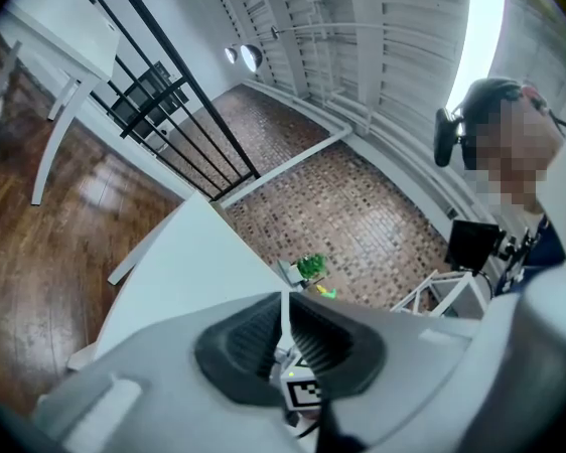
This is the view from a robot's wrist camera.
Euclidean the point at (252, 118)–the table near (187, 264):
12.0 feet.
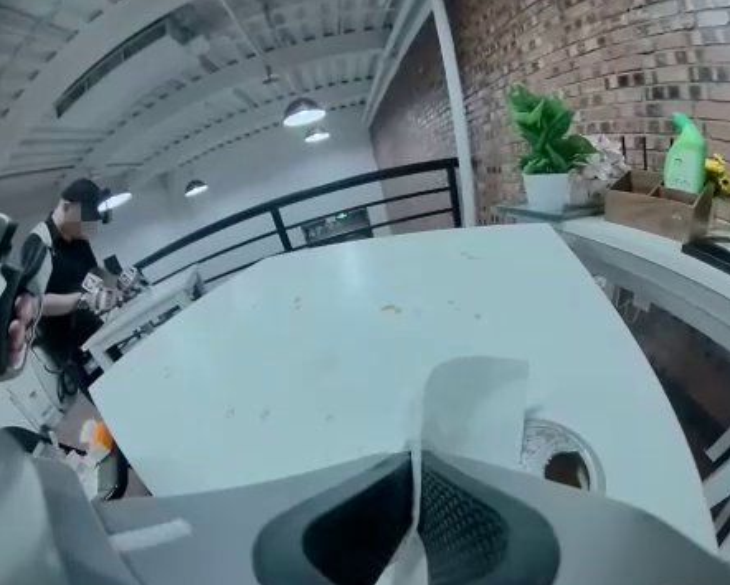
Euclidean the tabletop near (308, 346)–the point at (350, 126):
22.3 feet.
